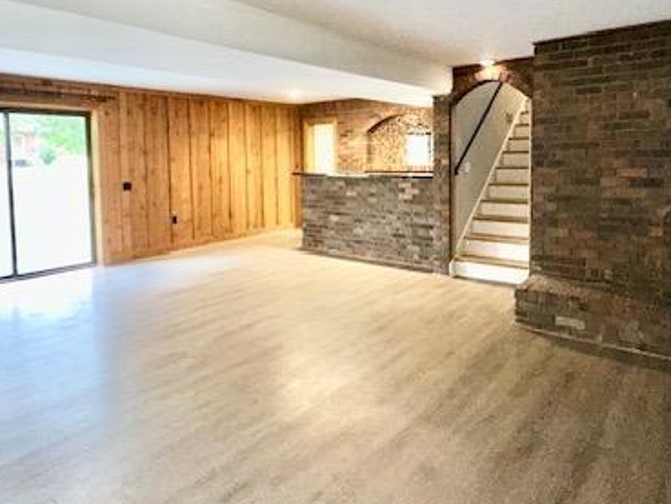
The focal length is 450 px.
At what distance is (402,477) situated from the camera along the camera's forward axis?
2205 millimetres

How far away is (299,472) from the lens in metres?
2.27

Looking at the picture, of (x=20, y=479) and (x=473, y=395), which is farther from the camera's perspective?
(x=473, y=395)

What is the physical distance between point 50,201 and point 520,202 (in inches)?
241

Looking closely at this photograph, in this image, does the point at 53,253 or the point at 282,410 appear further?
the point at 53,253

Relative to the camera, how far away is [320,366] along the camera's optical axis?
326 centimetres

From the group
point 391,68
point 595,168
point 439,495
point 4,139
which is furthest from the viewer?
point 4,139

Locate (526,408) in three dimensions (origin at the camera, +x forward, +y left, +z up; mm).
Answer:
(2707, -1105, -856)

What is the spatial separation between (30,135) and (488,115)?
5.97m

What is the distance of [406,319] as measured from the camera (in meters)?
4.10

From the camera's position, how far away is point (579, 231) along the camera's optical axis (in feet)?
12.3

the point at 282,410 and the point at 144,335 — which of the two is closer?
the point at 282,410

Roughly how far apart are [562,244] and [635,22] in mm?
1864

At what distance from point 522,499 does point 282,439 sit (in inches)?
45.3

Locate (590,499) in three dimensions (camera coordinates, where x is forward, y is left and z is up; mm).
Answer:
(2034, -1077, -1004)

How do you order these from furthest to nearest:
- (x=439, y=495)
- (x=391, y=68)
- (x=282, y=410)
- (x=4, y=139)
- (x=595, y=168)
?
(x=4, y=139) > (x=391, y=68) > (x=595, y=168) > (x=282, y=410) > (x=439, y=495)

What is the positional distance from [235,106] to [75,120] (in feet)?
8.52

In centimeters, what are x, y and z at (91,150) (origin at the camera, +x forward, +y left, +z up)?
(619, 334, 147)

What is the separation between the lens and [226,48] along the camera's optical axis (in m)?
3.03

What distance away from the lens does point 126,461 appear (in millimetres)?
2371

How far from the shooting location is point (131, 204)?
22.0 ft

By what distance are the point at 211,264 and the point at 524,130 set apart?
5.04 metres

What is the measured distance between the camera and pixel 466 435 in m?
2.48
